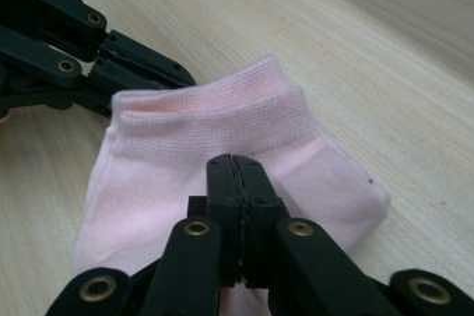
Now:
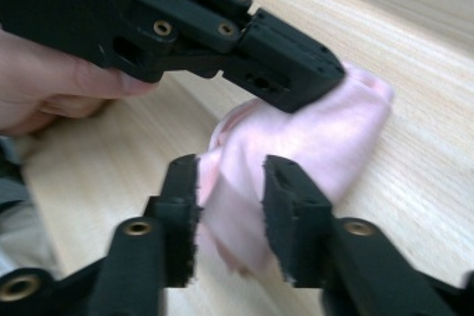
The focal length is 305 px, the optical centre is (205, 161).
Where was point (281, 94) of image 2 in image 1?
moved
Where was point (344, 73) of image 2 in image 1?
moved
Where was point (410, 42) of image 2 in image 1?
[390, 52]
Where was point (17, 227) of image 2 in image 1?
out of view
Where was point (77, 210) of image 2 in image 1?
[3, 219]
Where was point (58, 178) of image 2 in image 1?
out of view
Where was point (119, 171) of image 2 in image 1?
[56, 176]
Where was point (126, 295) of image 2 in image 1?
on the gripper
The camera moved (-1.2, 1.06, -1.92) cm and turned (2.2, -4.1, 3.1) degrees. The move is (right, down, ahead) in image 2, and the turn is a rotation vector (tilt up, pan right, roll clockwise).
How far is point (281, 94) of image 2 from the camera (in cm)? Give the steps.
In image 1: it moved, so can't triangulate
Depth ≈ 11.1 cm
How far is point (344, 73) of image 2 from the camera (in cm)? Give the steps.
In image 1: it moved, so can't triangulate
Depth ≈ 11.2 cm
